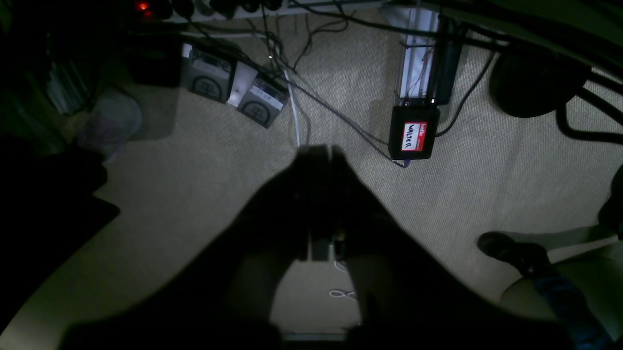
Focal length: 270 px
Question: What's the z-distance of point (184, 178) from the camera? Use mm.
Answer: 820

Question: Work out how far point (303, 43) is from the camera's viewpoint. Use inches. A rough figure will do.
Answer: 24

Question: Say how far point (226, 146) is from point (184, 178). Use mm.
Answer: 184

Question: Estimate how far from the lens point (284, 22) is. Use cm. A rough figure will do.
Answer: 60

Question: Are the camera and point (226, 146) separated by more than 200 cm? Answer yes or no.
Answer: no

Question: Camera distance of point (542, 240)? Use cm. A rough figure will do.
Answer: 93

